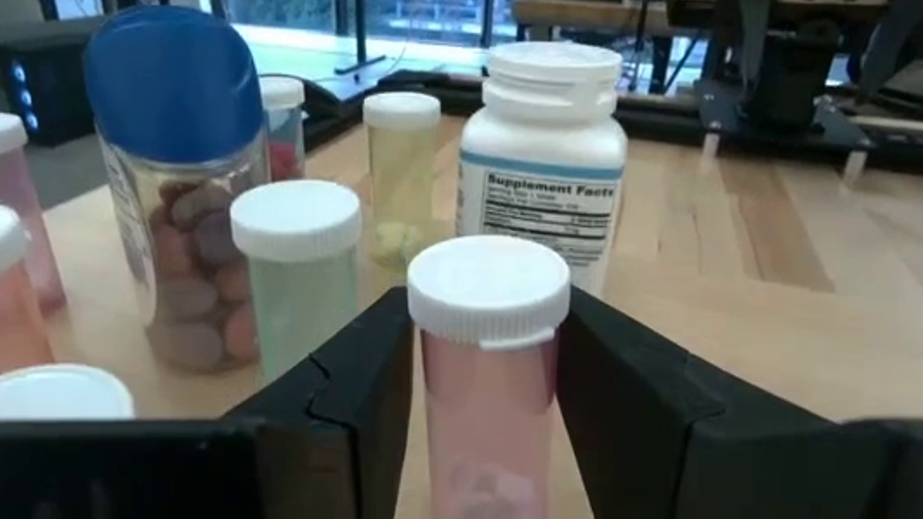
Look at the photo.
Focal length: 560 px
fingertips to the white labelled bottle located at <542, 155> along approach axis: 2.3 in
fingertip distance (the pink bottle located at <486, 363>): 1.0 in
required lateral move for the white labelled bottle located at <542, 155>: right
fingers-to-white labelled bottle located at <542, 155> vertical offset, tool frame: 0.6 in up
